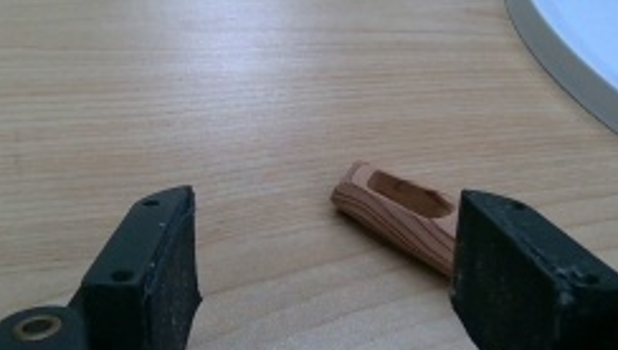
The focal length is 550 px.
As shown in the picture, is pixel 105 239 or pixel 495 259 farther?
pixel 105 239

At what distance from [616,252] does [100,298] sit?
0.150 metres

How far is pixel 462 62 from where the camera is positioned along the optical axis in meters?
0.213

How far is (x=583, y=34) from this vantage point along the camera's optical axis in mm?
222

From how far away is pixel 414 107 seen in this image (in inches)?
7.50

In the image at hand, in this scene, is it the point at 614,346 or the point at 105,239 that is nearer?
the point at 614,346

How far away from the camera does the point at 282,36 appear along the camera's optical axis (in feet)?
0.666

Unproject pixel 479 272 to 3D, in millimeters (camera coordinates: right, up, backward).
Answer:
(29, -17, -94)

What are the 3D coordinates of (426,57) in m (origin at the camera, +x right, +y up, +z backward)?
(0.043, 0.043, -0.211)

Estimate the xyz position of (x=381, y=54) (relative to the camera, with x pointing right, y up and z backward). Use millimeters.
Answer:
(26, 43, -207)

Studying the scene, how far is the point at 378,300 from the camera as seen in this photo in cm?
13.7

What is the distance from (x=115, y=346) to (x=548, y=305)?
2.28 inches

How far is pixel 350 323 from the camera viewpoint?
132 millimetres

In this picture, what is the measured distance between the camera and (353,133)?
0.579ft

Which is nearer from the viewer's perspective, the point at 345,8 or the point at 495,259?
the point at 495,259

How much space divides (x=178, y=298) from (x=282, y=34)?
13.7cm

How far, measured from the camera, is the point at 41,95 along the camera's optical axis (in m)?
0.163

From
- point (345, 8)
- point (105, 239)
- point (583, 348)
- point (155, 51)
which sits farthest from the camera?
point (345, 8)

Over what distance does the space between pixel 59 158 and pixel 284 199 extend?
0.063 meters

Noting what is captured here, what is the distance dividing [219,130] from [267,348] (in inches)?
2.79

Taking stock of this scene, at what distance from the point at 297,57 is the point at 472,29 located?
7.8cm

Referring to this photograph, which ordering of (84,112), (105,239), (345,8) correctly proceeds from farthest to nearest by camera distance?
(345,8), (84,112), (105,239)

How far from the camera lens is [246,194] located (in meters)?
0.152
